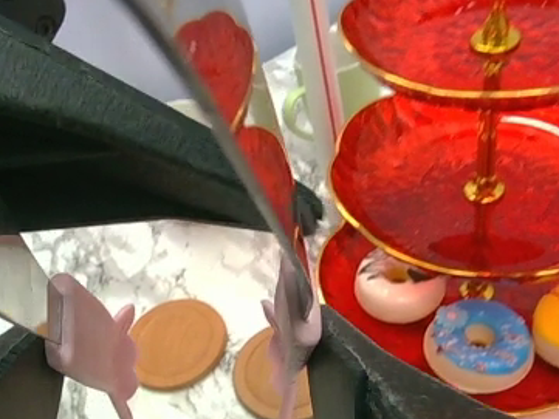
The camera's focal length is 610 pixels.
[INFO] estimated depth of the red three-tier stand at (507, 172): 415 mm.
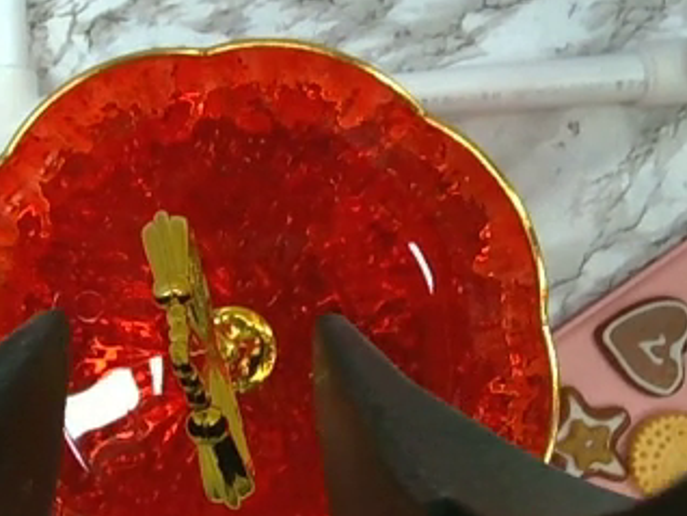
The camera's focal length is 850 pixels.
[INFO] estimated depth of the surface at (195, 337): 159 mm.
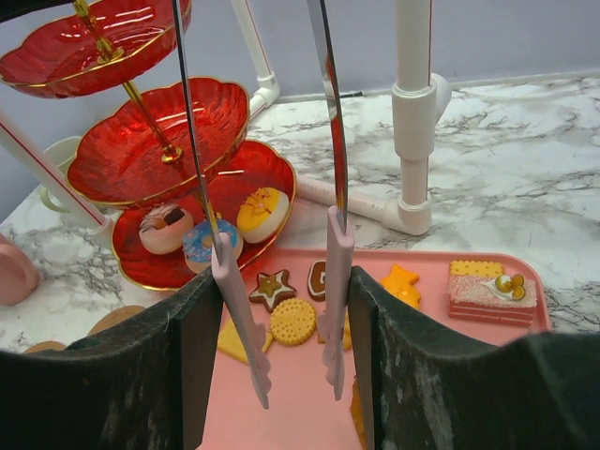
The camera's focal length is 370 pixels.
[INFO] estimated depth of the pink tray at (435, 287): 354 mm.
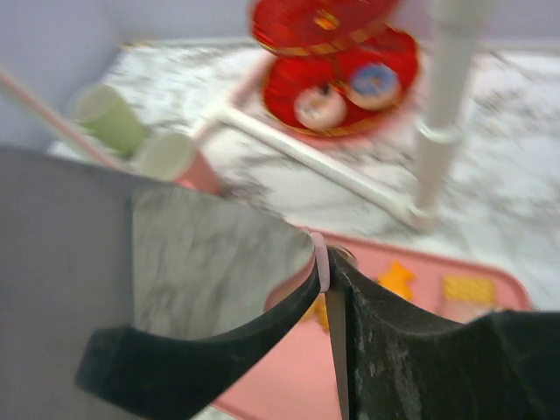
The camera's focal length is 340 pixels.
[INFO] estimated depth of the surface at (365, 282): 107 mm.
